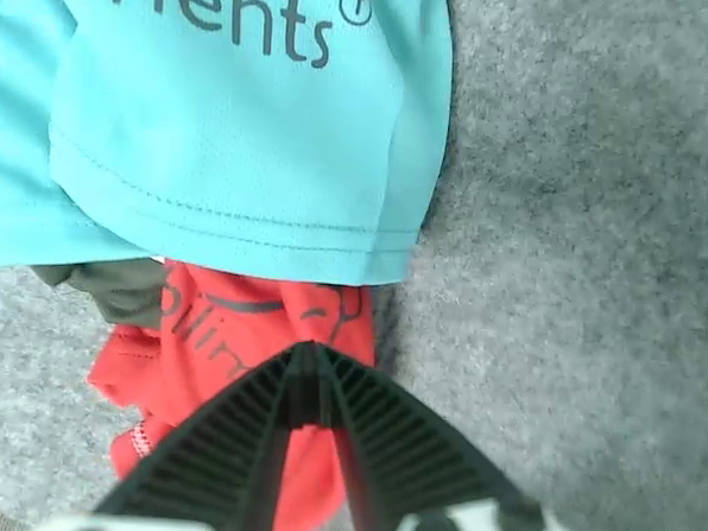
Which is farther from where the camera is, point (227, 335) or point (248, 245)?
point (227, 335)

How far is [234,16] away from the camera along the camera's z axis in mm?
136

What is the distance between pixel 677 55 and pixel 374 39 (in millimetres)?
128

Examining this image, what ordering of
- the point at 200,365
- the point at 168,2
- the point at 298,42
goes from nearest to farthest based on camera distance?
the point at 168,2, the point at 298,42, the point at 200,365

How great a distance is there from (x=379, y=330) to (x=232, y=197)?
0.11m

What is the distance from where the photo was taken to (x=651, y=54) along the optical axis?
0.675 feet

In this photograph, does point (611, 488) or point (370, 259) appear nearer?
point (370, 259)

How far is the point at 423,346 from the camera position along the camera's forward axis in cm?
23.2

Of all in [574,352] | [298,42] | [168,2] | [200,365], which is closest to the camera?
[168,2]

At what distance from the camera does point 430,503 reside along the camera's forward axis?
8.2cm

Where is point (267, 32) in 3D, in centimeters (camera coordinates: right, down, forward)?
(-2.3, -6.1, 14.1)

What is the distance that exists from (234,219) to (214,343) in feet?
0.20

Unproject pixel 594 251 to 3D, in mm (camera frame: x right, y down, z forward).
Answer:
(99, -6, 222)

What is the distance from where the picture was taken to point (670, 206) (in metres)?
0.22

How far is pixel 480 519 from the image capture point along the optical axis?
74 mm

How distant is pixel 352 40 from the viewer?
0.15 metres

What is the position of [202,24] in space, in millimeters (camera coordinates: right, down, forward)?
(-37, -59, 131)

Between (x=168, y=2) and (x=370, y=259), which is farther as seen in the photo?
(x=370, y=259)

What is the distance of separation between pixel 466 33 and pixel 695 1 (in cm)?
8.6

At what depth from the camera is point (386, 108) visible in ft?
0.54

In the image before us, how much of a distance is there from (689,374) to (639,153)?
0.10 meters

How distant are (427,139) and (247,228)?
0.252 feet

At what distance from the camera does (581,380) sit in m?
0.23
